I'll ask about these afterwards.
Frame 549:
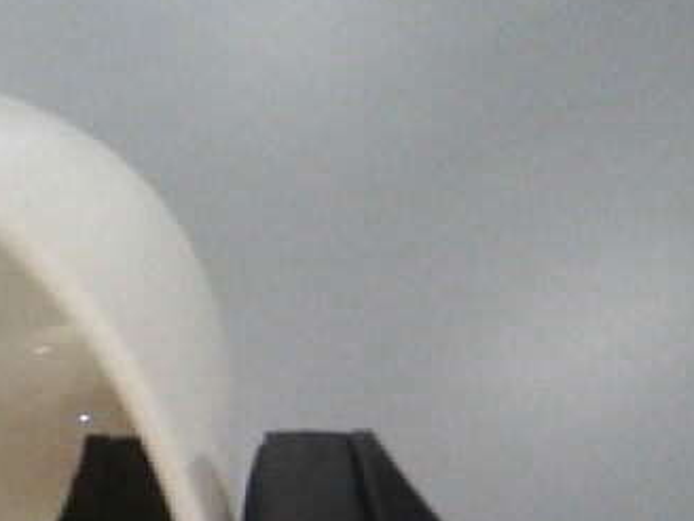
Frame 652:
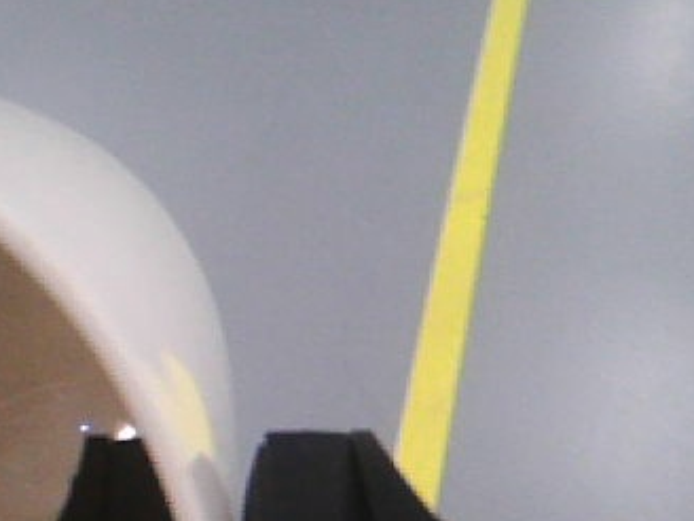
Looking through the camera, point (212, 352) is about 0.14 m away.
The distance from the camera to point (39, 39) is 1.78 m.
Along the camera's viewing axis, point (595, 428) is 1.29 m out.
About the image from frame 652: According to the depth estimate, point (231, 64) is 1.74 m from the camera.
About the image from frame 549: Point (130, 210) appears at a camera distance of 0.15 m.
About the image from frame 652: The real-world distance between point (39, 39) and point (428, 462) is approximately 1.03 m.
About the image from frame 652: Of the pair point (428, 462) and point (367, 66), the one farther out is point (367, 66).
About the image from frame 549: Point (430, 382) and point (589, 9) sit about 0.87 m from each other.
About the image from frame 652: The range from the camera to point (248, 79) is 1.72 m.
